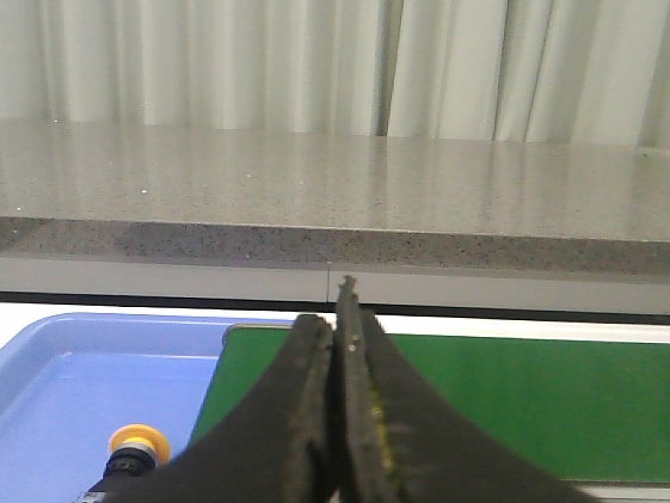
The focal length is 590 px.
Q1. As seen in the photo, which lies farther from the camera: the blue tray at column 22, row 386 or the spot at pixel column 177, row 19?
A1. The farther one is the spot at pixel column 177, row 19.

